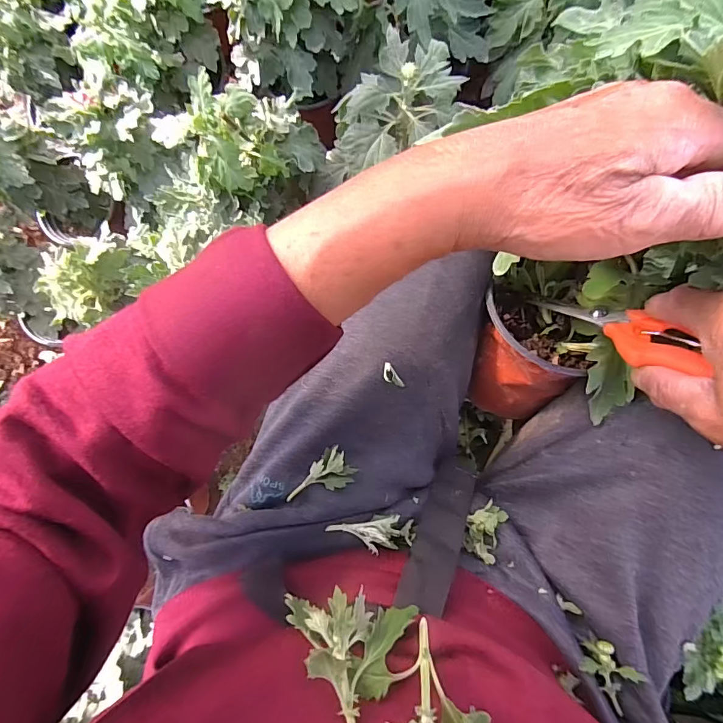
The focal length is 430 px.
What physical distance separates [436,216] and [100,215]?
663 mm

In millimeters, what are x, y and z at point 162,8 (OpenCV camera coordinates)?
(-249, -441, 531)

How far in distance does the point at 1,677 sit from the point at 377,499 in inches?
8.43

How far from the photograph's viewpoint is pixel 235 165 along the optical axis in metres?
0.424

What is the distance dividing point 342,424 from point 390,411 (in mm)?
35

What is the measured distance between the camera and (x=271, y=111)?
47.5 centimetres

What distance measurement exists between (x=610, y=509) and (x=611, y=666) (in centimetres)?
9.5

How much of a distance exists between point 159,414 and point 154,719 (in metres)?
0.120

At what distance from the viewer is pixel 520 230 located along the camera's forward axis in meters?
0.156

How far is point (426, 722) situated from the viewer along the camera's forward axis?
199mm

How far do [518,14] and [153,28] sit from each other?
1.467ft

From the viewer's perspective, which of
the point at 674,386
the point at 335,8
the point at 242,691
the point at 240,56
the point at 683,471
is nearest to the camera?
the point at 242,691

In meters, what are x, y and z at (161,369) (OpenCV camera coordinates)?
(-0.081, 0.003, 0.173)

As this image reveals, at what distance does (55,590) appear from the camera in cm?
16.9

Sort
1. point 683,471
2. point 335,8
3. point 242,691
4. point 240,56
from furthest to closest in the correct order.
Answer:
point 240,56
point 335,8
point 683,471
point 242,691

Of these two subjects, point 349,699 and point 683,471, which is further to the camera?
point 683,471

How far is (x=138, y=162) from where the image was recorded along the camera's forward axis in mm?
484

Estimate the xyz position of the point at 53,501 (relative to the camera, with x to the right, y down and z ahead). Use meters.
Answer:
(-0.124, 0.057, 0.172)

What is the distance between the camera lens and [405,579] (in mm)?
264

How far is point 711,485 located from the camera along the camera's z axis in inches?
10.27

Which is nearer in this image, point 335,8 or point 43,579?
point 43,579

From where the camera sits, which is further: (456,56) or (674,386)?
(456,56)

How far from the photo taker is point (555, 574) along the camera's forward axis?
0.303 meters
